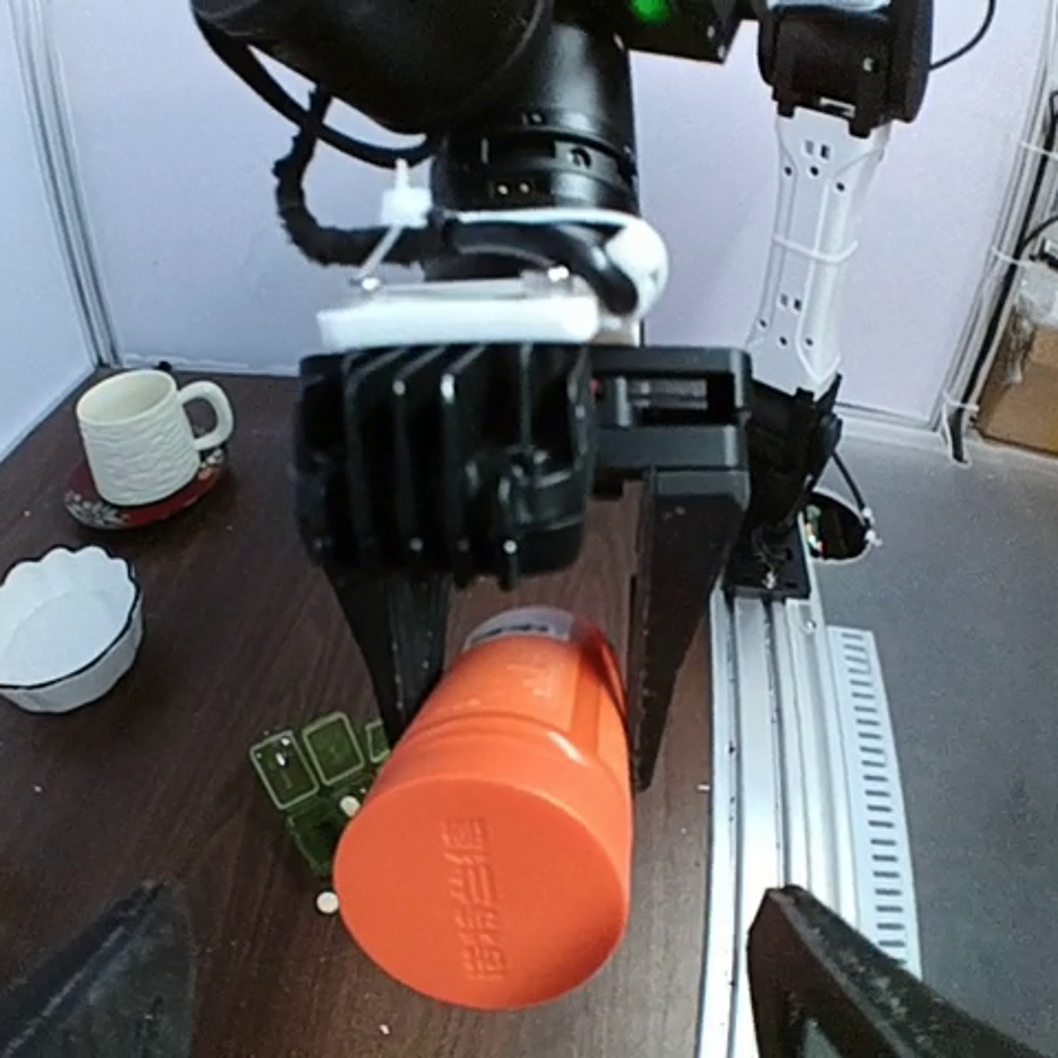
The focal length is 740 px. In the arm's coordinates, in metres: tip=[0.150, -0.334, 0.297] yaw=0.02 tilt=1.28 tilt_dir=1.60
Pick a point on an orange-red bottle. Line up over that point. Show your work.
Orange-red bottle: at (481, 876)
Spot straight below the gripper: (477, 1003)
Gap right in the image ≈ 0.001 m
Gap up in the image ≈ 0.016 m
Image right, in the arm's axes = (cos(yaw), sin(yaw)) = (cos(0.02), sin(0.02)) = (1.000, 0.020)
Image up, in the arm's axes = (-sin(yaw), cos(yaw)) = (-0.020, 1.000)
Move = gap right · image right + gap up · image up = 0.001 · (1.000, 0.020) + 0.016 · (-0.020, 1.000) = (0.001, 0.016) m
Target = tip + move = (0.150, -0.334) + (0.001, 0.016) = (0.151, -0.318) m
Distance to move = √(0.001² + 0.016²) = 0.016 m
Lined up before the move (within 0.02 m)? 0.016 < 0.02, so yes
